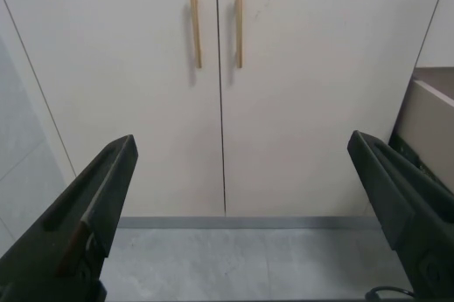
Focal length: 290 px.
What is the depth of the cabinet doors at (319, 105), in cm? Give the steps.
Real size ≈ 39.3 cm
Endpoints: (222, 105), (400, 105)
Apparent size = 400 - 222 = 178 px
Distance from the camera = focal length × real size / apparent size = 290 × 39.3 / 178 = 64.0 cm
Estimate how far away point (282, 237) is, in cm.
89.2
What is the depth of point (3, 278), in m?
0.06
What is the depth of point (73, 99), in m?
0.61
